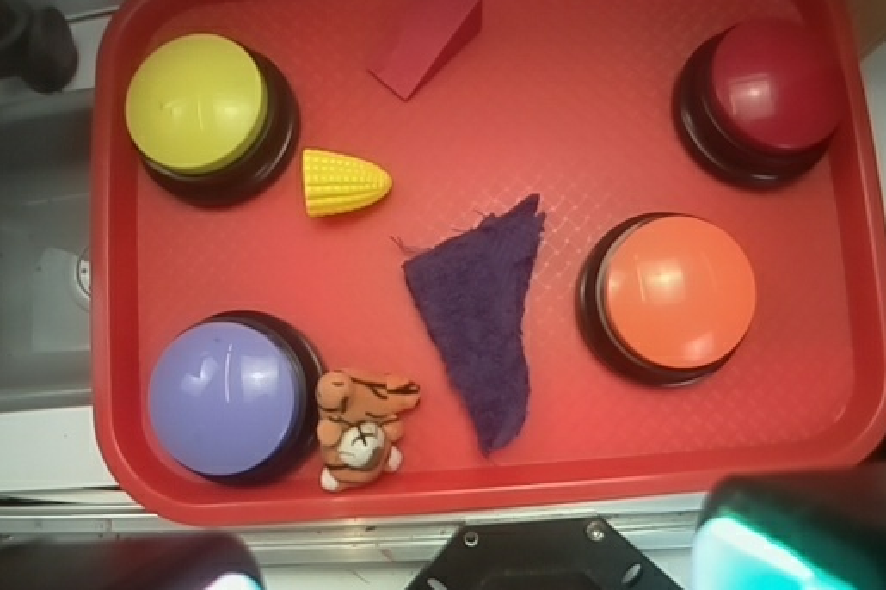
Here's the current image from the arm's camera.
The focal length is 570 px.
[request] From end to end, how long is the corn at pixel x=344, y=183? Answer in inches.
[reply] About 1.6 inches.
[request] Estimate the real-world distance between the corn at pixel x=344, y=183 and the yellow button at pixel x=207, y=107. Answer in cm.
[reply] About 7.4 centimeters.
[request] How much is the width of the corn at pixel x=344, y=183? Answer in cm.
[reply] About 2.7 centimeters.
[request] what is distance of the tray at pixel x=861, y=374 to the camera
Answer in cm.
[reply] About 29.3 centimeters.
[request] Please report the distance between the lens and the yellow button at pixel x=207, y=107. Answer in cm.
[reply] About 25.8 centimeters.
